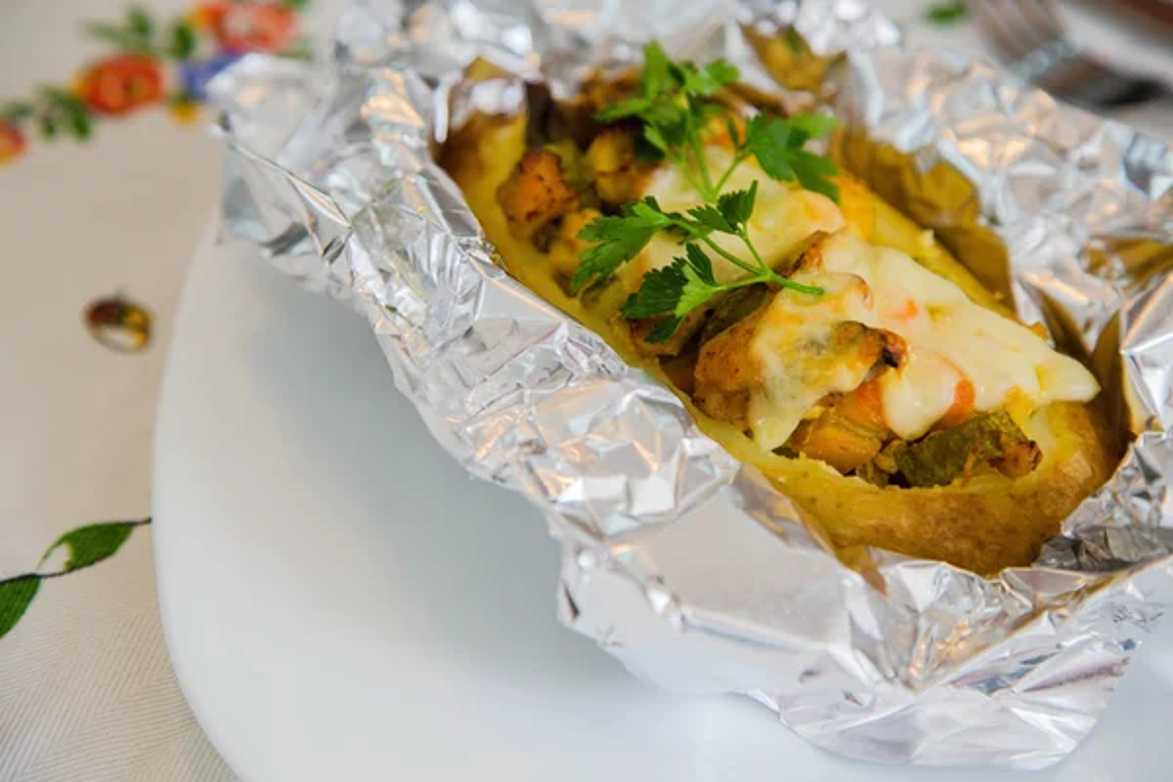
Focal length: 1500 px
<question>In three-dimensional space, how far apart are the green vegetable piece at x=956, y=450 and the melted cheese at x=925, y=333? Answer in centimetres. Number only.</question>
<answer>2.0</answer>
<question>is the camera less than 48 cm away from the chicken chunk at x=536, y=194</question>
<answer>yes</answer>
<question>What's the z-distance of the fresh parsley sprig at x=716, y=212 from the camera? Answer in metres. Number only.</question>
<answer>0.232</answer>
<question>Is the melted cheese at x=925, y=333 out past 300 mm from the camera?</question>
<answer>no</answer>
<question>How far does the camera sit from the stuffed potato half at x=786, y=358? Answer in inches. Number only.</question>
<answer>8.7</answer>
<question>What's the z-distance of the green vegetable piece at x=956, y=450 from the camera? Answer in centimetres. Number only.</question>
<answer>22.5</answer>
